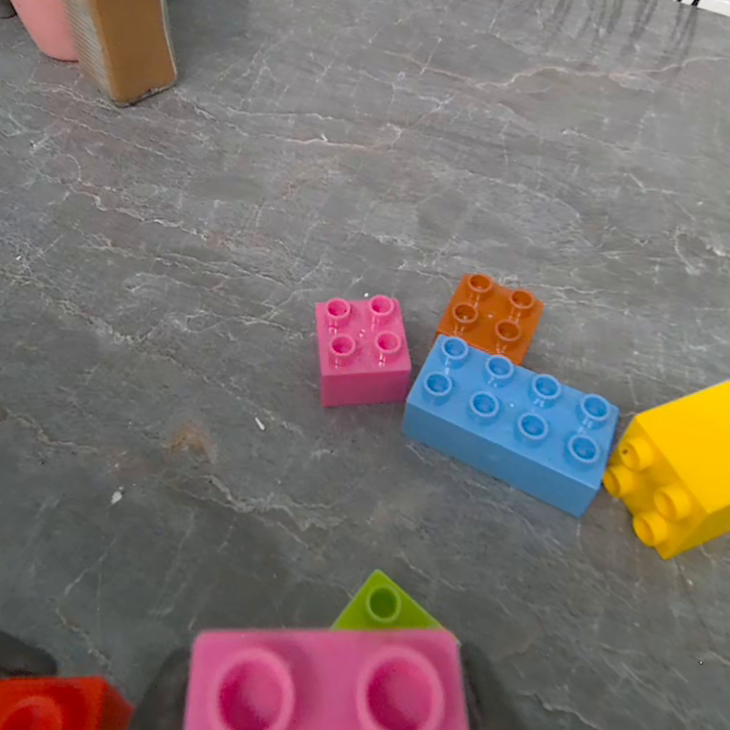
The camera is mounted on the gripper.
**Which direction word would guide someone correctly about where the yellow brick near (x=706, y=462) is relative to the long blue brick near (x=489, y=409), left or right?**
right

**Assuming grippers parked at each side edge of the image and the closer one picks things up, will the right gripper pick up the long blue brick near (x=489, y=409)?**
yes

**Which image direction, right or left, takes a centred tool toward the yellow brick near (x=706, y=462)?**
right

